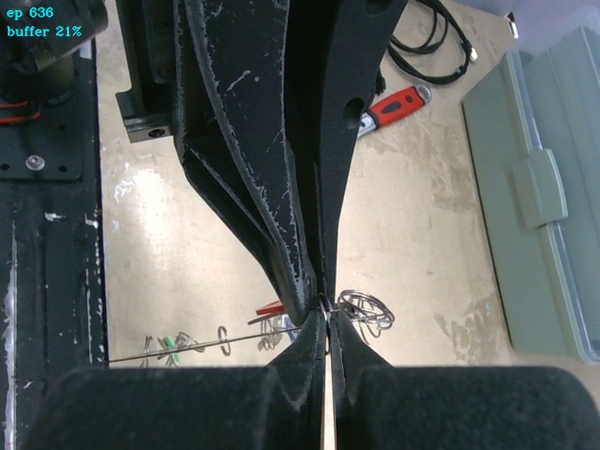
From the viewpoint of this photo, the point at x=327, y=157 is 124 mm away.
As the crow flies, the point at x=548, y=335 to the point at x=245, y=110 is 523 mm.
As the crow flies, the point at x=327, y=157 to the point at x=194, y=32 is 52 mm.
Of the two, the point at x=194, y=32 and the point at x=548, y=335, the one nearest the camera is the point at x=194, y=32.
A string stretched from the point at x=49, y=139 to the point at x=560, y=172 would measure 555 mm.
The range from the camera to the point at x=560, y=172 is 476 mm.
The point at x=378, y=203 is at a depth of 519 mm.
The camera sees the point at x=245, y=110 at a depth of 102 mm.
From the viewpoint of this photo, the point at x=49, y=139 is 384 mm away.
